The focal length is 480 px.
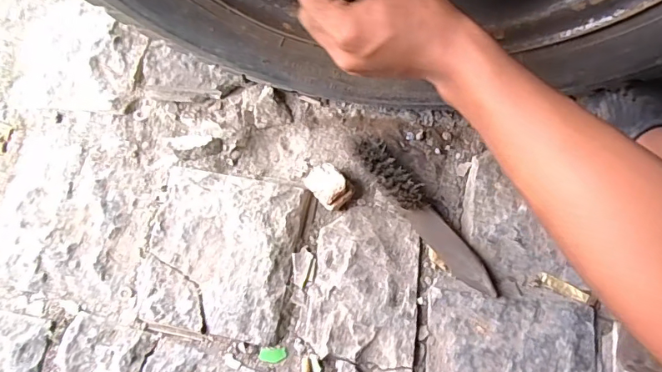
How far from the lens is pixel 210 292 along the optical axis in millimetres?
536

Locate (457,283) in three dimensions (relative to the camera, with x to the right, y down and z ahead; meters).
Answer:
(0.142, 0.109, 0.540)

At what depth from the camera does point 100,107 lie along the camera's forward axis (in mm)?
605

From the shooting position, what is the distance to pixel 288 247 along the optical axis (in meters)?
0.54

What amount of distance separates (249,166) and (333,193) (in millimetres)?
126

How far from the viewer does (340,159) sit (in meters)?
0.59

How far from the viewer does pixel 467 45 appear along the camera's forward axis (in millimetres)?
325

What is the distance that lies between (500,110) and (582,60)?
198 millimetres

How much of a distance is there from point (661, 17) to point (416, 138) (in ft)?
0.91

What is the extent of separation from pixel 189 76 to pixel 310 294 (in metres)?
0.30

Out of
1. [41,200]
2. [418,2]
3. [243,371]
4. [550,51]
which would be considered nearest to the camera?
[418,2]

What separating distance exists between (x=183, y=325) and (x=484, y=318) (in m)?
0.33

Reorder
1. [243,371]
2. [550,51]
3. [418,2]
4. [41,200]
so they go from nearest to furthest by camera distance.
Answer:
[418,2]
[550,51]
[243,371]
[41,200]

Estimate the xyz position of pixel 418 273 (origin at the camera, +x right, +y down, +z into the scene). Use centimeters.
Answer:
(9.8, 9.9, 54.2)

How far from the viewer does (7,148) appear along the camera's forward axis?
2.001 ft

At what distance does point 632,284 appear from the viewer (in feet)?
0.84

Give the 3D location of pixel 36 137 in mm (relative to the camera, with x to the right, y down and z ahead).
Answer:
(-372, -62, 608)

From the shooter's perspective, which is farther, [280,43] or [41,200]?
[41,200]

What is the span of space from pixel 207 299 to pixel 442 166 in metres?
0.32

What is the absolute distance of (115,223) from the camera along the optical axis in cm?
56.1

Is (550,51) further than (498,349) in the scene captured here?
No

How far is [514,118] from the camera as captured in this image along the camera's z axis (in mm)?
303

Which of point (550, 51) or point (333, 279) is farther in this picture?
point (333, 279)
